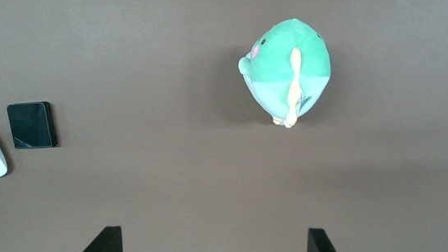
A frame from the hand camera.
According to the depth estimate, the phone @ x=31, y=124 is 57.3 cm from the camera.
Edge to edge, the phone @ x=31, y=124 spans 7.9 cm.
